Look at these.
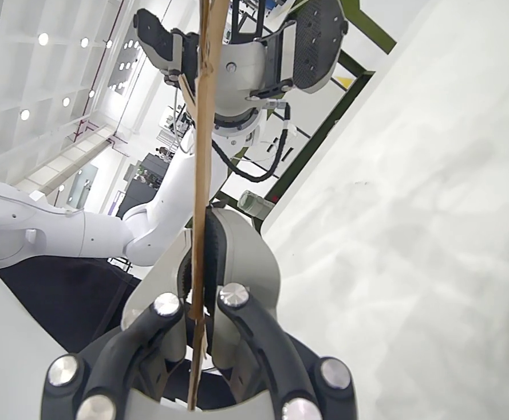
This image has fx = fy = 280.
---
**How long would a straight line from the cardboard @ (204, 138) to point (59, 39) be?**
5.96 metres

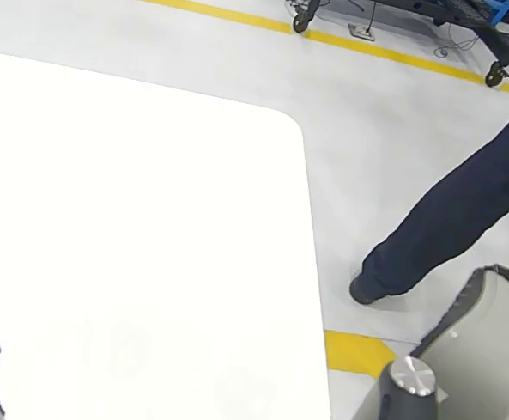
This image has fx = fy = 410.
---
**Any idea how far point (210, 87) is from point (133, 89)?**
1.11 metres

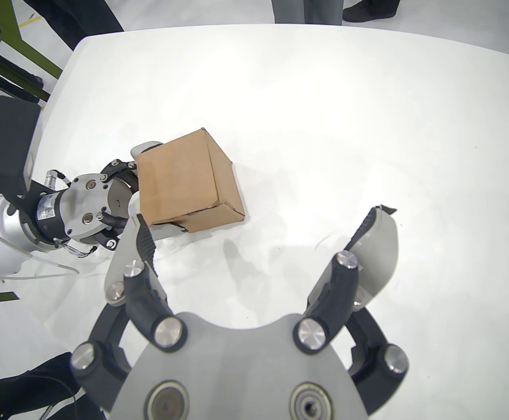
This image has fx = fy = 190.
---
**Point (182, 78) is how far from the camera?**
0.31 metres

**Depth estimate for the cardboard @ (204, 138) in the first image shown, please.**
0.11 metres

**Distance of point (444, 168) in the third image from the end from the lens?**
0.37 metres

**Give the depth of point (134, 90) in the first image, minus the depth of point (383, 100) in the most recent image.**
5.31 metres

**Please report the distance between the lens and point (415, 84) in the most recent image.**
0.21 metres

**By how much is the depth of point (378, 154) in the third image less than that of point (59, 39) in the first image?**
3.97 metres

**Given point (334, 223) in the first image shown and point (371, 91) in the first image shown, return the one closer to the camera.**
point (334, 223) in the first image shown

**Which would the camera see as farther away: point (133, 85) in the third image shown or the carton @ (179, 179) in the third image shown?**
point (133, 85) in the third image shown

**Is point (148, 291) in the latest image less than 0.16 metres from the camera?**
yes

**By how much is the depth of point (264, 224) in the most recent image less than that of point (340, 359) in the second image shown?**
0.73 metres

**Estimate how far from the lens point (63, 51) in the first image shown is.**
4.41 metres

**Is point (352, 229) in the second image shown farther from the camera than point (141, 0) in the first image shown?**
no

